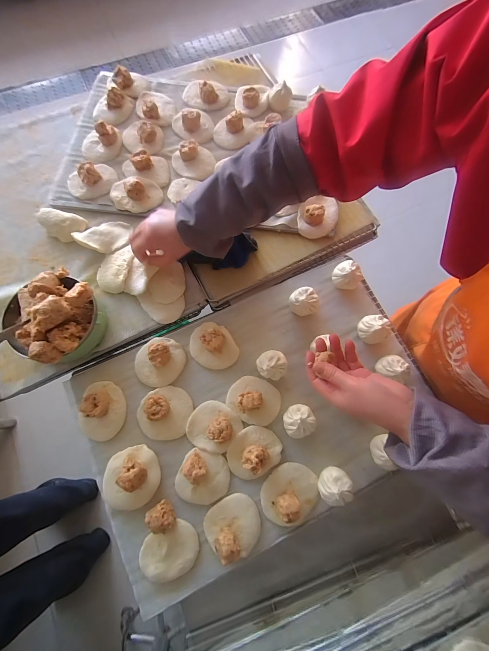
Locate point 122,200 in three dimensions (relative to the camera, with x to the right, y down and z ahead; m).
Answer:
(-0.254, -0.261, 0.551)

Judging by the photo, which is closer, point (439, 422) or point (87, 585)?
point (439, 422)

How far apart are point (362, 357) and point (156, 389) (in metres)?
0.39

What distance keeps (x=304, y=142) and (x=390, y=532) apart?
0.66m

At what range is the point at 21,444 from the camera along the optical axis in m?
1.27

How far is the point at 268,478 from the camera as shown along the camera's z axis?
449 mm

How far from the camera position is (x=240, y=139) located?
2.023ft

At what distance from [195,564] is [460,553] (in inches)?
17.17

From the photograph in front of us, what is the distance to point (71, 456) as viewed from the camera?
4.548 feet

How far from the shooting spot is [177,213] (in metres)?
0.43

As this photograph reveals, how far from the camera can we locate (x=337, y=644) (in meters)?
0.36

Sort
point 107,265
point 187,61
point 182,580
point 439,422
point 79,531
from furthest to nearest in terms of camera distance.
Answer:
point 187,61, point 79,531, point 107,265, point 182,580, point 439,422

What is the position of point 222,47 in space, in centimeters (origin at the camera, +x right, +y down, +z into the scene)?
(-15.4, -196.6, 188.3)

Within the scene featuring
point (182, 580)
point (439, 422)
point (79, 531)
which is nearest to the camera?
point (439, 422)

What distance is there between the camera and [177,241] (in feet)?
1.48

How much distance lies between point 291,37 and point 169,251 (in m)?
2.49

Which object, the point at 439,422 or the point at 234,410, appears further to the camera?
the point at 234,410

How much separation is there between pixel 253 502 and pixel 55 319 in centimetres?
42.5

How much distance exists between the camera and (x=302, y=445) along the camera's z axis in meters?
0.47

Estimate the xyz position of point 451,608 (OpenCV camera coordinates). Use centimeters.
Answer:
(28.7, 39.3, 36.6)

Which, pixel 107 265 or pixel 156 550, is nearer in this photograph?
pixel 156 550

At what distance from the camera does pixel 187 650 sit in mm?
417

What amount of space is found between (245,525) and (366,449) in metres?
0.24
